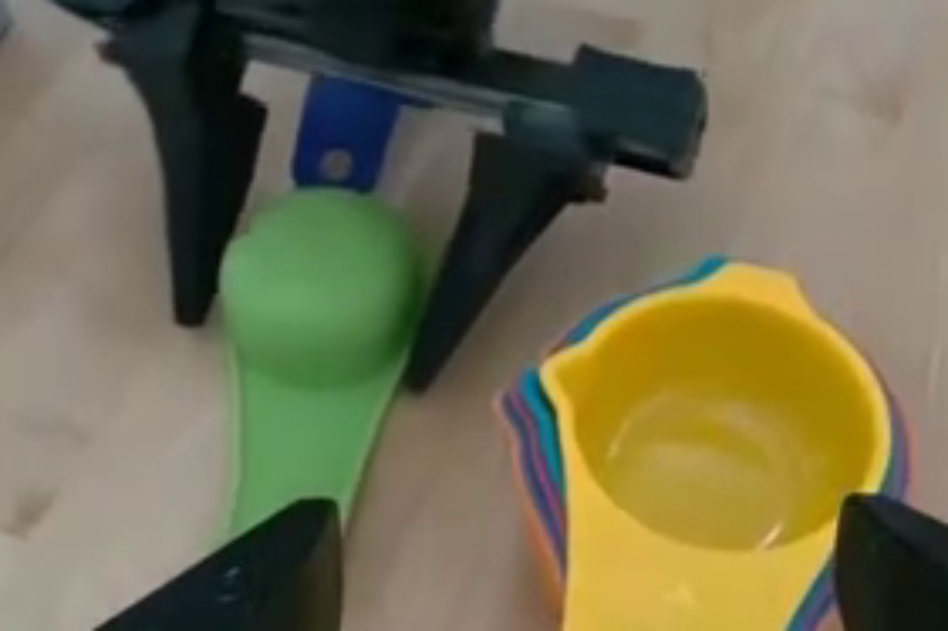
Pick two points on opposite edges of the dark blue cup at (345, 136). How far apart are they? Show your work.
Actual span ≈ 3.1 cm
Opposite edges: (298, 127), (391, 145)
Apparent span = √((391 − 298)² + (145 − 127)²) = 95 px
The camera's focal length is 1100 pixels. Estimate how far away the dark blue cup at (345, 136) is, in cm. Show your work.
Distance = focal length × actual span / apparent span = 1100 × 3.1 / 95 = 35.9 cm
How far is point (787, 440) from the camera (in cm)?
24.7
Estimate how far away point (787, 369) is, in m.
0.243
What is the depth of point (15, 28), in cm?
41.0
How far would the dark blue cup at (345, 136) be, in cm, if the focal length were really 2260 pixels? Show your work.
Distance = focal length × actual span / apparent span = 2260 × 3.1 / 95 = 73.7 cm
